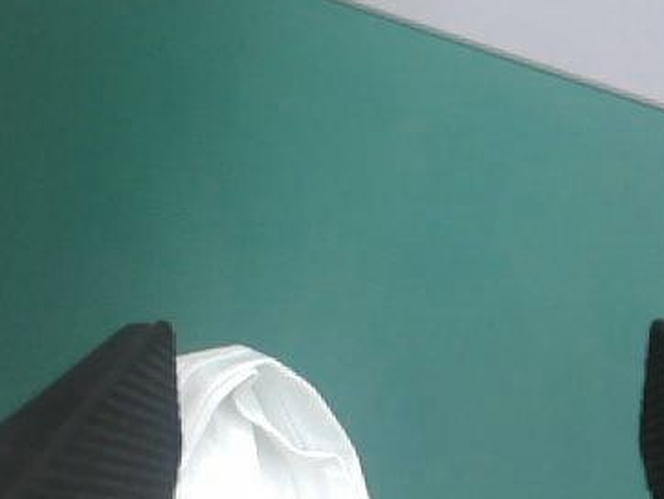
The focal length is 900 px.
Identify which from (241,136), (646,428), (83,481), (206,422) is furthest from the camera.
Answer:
(241,136)

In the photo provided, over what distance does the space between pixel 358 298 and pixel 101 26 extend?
7.35 inches

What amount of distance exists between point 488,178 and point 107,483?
352mm

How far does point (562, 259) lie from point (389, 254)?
0.268 ft

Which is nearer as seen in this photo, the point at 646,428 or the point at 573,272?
the point at 646,428

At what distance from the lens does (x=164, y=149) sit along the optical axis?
0.43 meters

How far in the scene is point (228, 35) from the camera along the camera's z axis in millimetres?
453

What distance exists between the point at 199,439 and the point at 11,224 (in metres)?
0.14

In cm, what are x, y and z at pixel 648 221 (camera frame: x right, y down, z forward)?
(15.3, -1.3, 43.2)

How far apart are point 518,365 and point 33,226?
0.22 metres

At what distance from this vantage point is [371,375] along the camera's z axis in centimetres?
39.7

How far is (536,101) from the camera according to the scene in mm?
453

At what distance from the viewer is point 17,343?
39.1cm

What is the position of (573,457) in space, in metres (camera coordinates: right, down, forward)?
(0.102, 0.087, 0.390)

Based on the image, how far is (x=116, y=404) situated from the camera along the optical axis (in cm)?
10.3

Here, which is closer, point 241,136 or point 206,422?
point 206,422

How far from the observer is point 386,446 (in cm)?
38.7

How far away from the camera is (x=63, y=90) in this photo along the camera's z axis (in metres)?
0.43

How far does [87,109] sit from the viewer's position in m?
0.43

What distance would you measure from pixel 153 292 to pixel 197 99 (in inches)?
3.85

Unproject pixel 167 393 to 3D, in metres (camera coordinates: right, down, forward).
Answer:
(-0.021, 0.018, 0.120)

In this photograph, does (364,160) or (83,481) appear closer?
(83,481)

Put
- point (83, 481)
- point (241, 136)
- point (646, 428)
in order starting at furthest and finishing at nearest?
point (241, 136), point (646, 428), point (83, 481)
